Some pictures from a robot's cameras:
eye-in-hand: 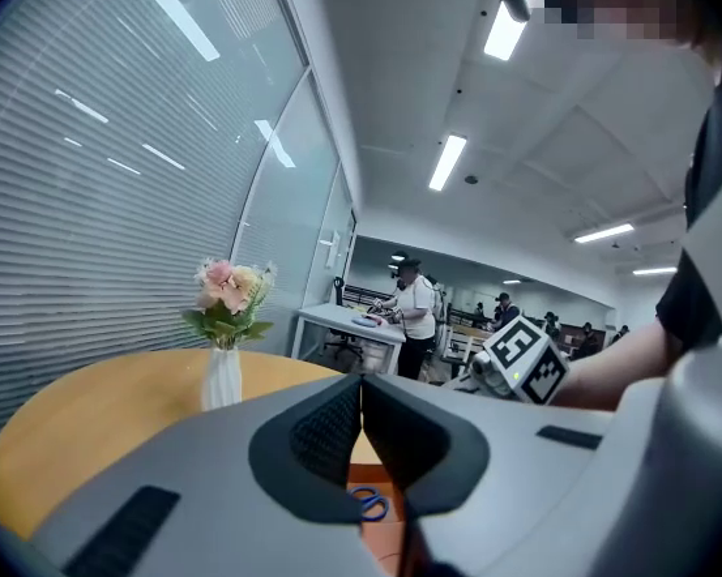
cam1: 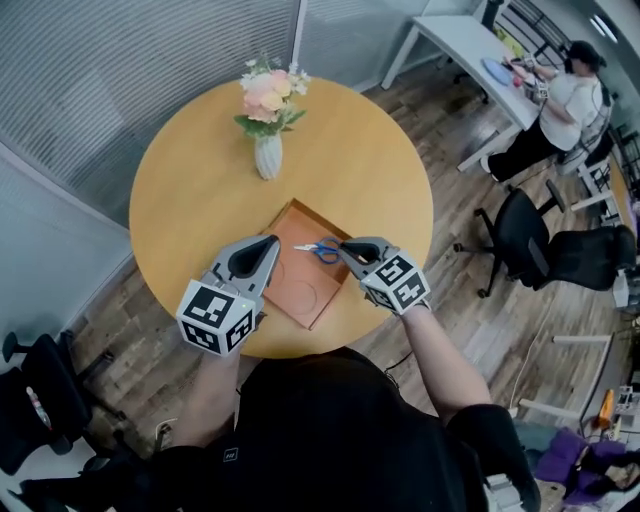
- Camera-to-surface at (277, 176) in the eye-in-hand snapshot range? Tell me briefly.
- Estimated at 0.98 m.
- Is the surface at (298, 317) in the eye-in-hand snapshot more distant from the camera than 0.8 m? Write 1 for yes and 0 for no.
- 1
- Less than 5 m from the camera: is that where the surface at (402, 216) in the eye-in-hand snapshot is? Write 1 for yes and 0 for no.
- 1
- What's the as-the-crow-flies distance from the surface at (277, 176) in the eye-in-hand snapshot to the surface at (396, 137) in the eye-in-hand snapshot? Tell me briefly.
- The distance is about 2.71 m.
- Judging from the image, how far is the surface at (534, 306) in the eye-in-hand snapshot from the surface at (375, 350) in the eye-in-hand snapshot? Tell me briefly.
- 5.32 m or so.
